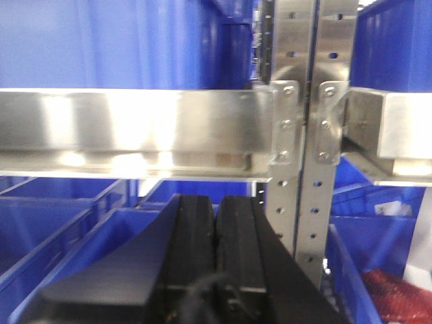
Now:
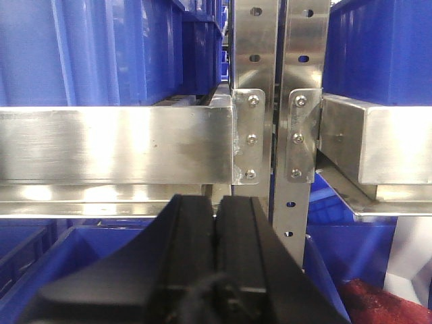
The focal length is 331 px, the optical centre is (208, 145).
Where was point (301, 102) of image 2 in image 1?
[329, 93]
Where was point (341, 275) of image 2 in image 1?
[363, 264]
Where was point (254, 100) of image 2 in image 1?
[288, 90]
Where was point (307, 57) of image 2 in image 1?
[336, 54]
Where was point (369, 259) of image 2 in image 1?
[390, 251]
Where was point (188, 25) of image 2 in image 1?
[226, 27]
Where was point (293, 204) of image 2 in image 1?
[320, 183]
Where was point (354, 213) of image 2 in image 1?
[374, 183]
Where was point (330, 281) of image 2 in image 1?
[351, 263]
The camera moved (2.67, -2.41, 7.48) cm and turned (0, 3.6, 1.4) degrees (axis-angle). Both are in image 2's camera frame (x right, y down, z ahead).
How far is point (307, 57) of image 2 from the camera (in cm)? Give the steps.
In image 1: (336, 54)
Lens distortion: small
With the camera's turn undone = (336, 54) rotated by (0, -3.6, -1.4) degrees = (310, 53)
Shift in y = 53 - 57 = -4 px, too small to triangulate
Estimated depth: about 38.8 cm
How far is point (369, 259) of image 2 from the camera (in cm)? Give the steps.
In image 1: (390, 251)
Lens distortion: small
With the camera's turn undone = (390, 251) rotated by (0, -3.6, -1.4) degrees = (366, 244)
Shift in y = 244 - 259 = -15 px
Pixels from centre = 244 - 145 = 99 px
Depth = (focal length * move down - pixels from centre * move ahead) / shift = (331 * (-2.41) - 99 * 7.48) / (-15) = (-797.71 - 740.52) / (-15) = -1538.23 / (-15) = 102.5 cm
